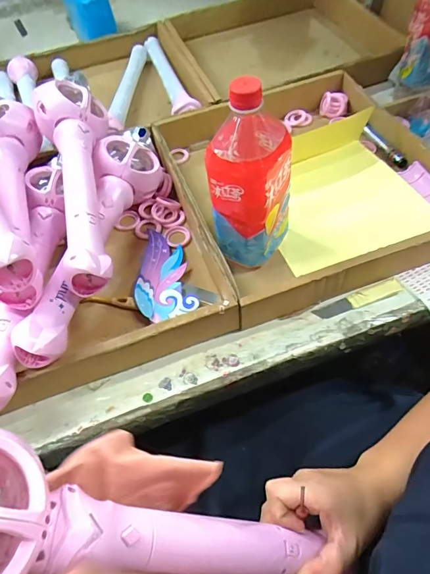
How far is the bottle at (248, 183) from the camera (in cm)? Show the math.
Endpoints: (252, 76), (242, 266)
Actual span ≈ 21.6 cm
Apparent span = sqrt((252 - 242)^2 + (266 - 76)^2) = 190 px
Focal length ≈ 400 px
Depth = focal length * actual span / apparent span = 400 * 21.6 / 190 = 45.5 cm
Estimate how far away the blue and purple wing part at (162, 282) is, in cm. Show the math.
Endpoints: (155, 231), (155, 323)
Actual span ≈ 12.0 cm
Apparent span = 323 - 231 = 92 px
Depth = focal length * actual span / apparent span = 400 * 12.0 / 92 = 52.2 cm
